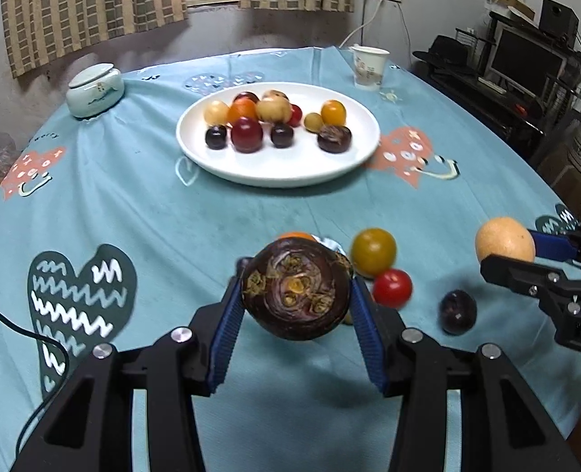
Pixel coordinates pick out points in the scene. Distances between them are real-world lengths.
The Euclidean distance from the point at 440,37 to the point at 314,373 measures 1414 mm.
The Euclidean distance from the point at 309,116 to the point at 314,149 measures 51 mm.
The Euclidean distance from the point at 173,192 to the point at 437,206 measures 289 mm.
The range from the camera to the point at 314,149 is 326 mm.
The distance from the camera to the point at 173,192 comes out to 277 mm.
